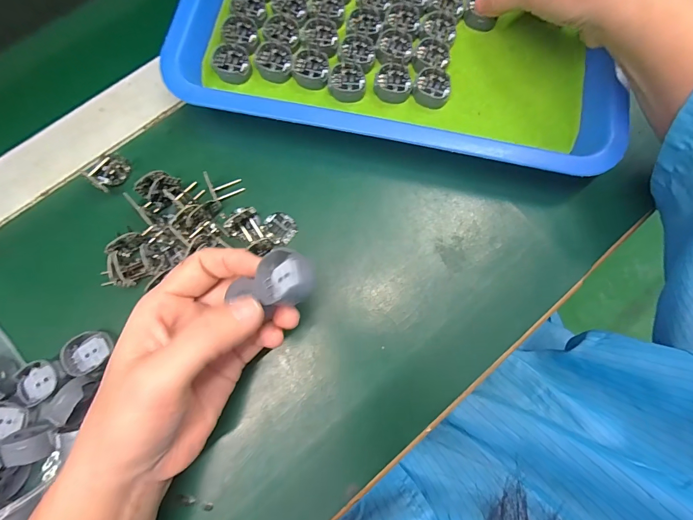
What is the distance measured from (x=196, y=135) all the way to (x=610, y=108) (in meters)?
0.302

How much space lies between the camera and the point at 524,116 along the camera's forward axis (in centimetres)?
27.4

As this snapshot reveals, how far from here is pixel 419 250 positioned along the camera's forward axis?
0.823 ft

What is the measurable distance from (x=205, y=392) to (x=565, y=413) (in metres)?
0.222

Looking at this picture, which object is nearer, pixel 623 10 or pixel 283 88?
pixel 623 10

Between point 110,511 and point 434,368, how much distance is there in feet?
0.611

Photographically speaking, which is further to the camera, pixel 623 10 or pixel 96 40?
pixel 96 40

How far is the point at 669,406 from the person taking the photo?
0.642 feet

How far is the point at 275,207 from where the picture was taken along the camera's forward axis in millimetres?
256

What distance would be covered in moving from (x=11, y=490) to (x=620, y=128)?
0.451m

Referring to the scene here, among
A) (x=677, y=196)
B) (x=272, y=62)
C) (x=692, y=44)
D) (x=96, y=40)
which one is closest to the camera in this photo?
(x=692, y=44)

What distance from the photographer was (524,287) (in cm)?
24.6

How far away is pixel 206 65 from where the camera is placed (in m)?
0.270

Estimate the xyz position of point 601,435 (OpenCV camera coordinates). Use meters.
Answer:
(0.152, 0.104, 0.208)

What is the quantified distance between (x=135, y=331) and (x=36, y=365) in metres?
0.115

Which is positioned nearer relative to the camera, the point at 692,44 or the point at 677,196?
the point at 692,44

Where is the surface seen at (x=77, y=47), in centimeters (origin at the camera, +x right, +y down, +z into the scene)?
(-39.9, -31.5, 51.9)

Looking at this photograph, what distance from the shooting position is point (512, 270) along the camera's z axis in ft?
0.813

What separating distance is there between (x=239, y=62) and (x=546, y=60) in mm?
244

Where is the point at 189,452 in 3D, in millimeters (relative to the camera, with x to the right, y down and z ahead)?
(-80, 99, 180)

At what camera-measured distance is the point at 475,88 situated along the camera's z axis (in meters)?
0.278

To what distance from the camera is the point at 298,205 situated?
25.7 centimetres

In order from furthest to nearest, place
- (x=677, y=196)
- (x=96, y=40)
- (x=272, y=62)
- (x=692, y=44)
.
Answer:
(x=96, y=40) → (x=272, y=62) → (x=677, y=196) → (x=692, y=44)
